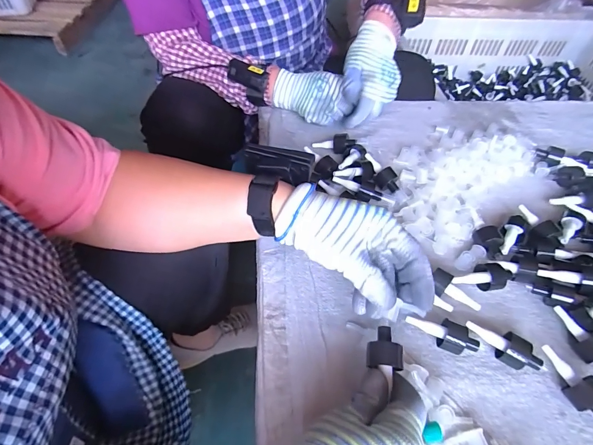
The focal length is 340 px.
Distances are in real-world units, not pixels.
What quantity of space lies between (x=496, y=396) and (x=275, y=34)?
0.61m

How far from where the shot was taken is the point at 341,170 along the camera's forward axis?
0.48 m

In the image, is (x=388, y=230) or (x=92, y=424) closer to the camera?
(x=388, y=230)

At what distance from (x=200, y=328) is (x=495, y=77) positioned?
1063mm

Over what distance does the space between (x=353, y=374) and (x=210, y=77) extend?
1.664 feet

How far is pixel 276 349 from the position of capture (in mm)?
343

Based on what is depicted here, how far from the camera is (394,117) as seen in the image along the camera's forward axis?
23.61 inches

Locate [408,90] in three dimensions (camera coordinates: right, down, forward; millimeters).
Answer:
(226, -267, 691)

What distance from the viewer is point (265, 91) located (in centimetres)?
57.4

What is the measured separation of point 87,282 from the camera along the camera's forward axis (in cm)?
36.8

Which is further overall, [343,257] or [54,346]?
[343,257]

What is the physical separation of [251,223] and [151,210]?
0.310 ft

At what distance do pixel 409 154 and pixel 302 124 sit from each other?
0.625 feet

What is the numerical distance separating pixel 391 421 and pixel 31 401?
0.22m

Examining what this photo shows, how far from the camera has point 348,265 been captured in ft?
0.95

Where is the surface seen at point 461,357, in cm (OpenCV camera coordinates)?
(16.7, 13.5, 34.3)

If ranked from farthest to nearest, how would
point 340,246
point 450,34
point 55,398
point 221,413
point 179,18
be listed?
point 450,34, point 221,413, point 179,18, point 340,246, point 55,398

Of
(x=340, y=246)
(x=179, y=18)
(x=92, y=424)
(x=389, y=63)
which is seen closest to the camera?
(x=340, y=246)

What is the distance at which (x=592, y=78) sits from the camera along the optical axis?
0.94 metres

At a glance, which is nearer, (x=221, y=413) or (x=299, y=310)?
(x=299, y=310)

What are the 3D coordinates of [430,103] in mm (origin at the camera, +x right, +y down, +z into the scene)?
(246, -219, 627)

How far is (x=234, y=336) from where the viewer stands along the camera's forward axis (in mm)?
692

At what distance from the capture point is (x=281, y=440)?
0.29m
